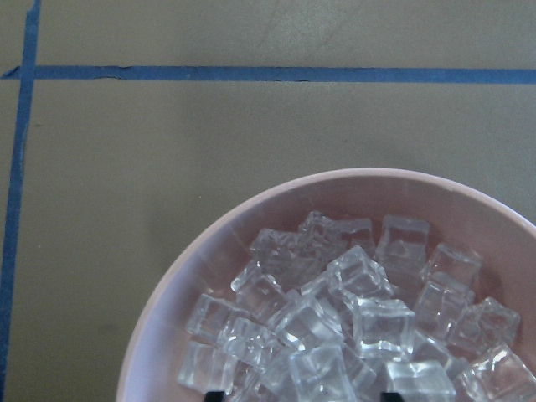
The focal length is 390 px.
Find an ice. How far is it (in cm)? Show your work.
Pixel: (207, 370)
Opposite edges: (183, 362), (233, 377)
Span in the image = √((233 - 183)² + (377 - 362)²) = 52 px
Actual span ≈ 2.7 cm
Distance = focal length × actual span / span in the image = 390 × 2.7 / 52 = 20.2 cm
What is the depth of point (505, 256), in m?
0.177
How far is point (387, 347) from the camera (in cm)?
18.1
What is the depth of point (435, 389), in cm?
16.3
